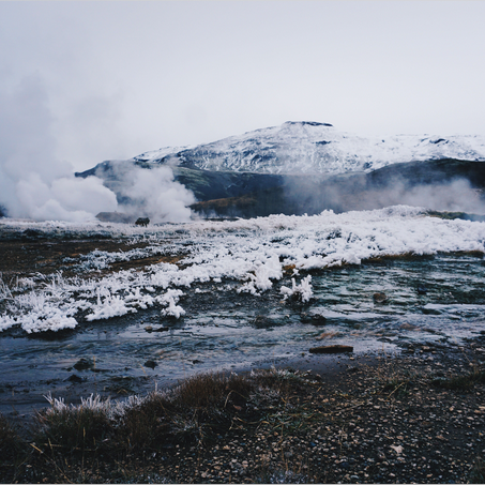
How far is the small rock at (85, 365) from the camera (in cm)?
539.5
